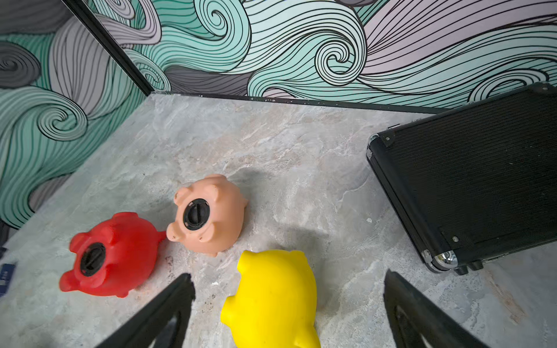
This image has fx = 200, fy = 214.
where is the peach piggy bank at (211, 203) relative to the camera? answer as x, y, z in centimeters, using x right, y up, z backward. (-10.7, -4.4, -29.2)
